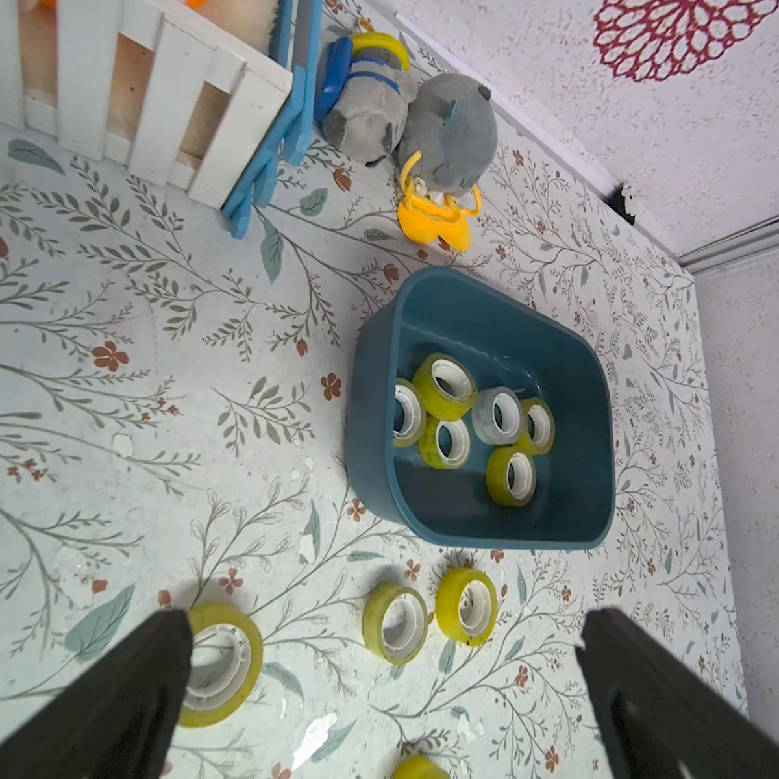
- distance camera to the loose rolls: 22.8 cm
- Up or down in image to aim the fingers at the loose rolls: down
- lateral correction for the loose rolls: left
